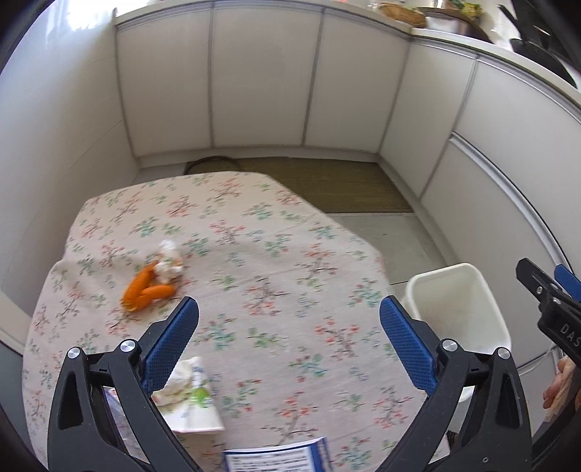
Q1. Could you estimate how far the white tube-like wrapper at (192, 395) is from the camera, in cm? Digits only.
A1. 14.6

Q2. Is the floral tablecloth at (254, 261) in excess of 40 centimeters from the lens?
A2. no

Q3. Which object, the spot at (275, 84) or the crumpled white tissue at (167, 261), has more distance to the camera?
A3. spot at (275, 84)

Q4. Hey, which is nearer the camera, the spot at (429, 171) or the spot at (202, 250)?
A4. spot at (202, 250)

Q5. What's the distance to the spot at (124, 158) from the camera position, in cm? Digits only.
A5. 73.5

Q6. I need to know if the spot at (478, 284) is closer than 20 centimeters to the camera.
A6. no

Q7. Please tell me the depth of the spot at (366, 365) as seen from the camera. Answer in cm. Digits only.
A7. 22.7

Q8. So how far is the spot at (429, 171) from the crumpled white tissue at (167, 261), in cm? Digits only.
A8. 87.2

